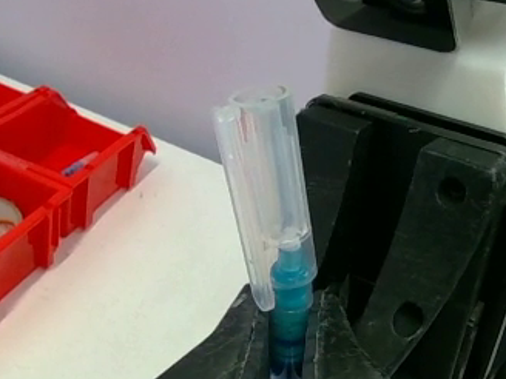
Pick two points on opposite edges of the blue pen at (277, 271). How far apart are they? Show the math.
Actual span ≈ 1.4 cm
Opposite edges: (249, 276), (316, 265)
Span in pixels = √((316 − 249)² + (276 − 265)²) = 68 px
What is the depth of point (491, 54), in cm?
15.3
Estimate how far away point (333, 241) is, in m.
0.162
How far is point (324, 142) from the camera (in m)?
0.159
